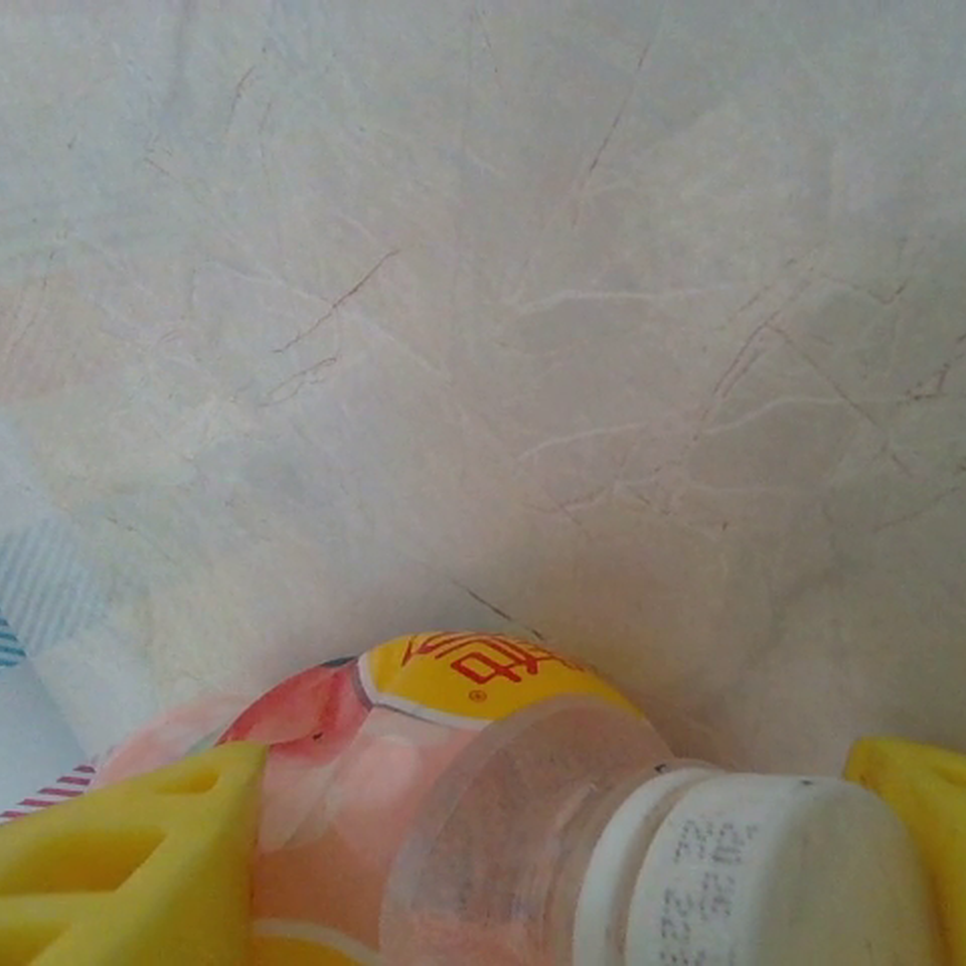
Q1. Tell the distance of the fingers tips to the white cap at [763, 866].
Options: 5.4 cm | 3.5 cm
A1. 3.5 cm

